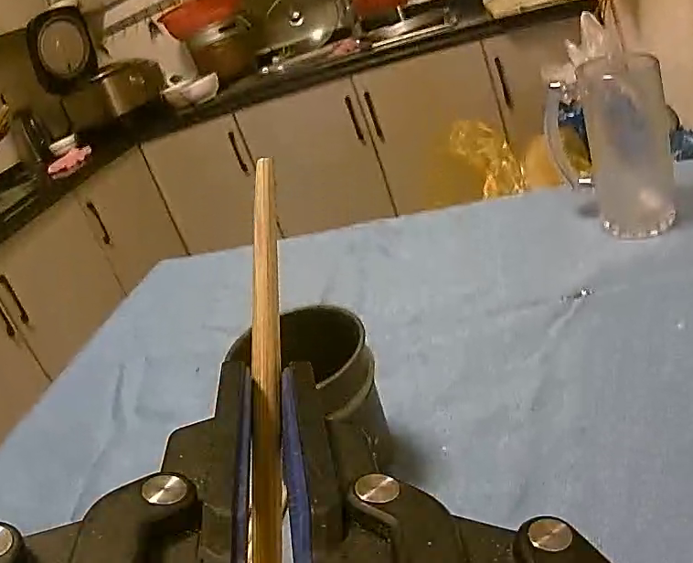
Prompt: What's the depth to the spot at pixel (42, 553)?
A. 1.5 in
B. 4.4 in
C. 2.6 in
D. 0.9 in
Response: C. 2.6 in

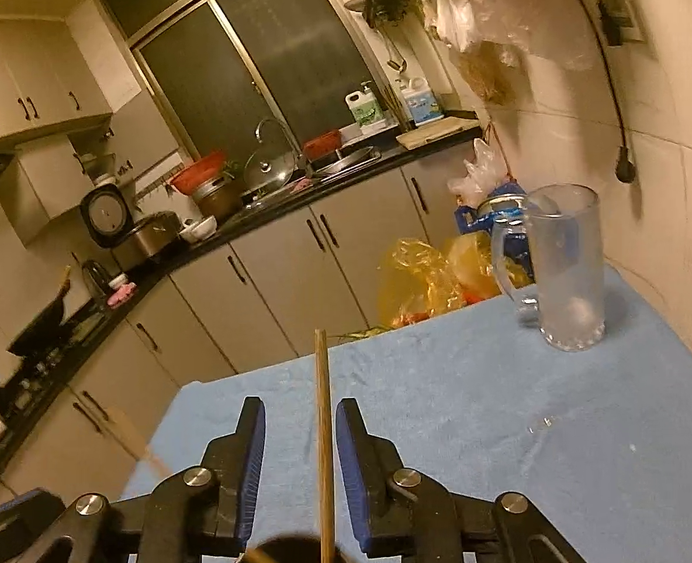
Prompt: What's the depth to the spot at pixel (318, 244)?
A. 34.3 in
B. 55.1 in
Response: B. 55.1 in

